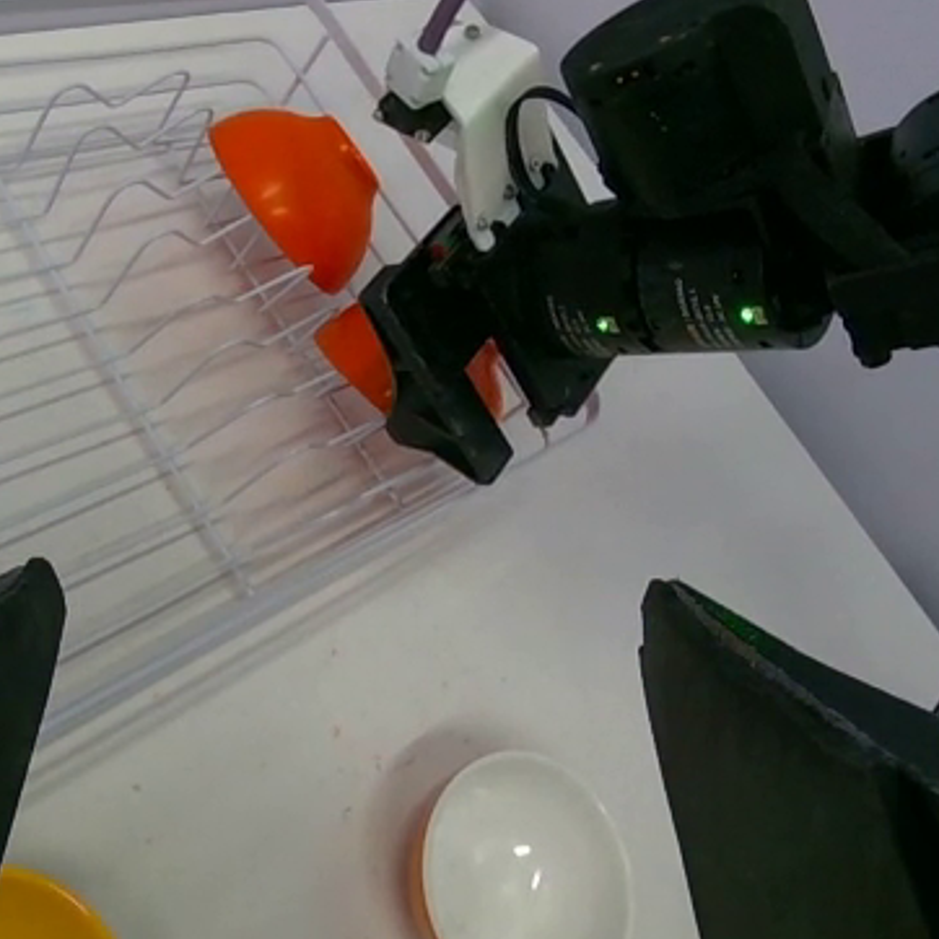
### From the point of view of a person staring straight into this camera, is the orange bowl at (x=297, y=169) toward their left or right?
Right

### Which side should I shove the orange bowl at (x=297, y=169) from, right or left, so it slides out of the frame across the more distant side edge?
Left

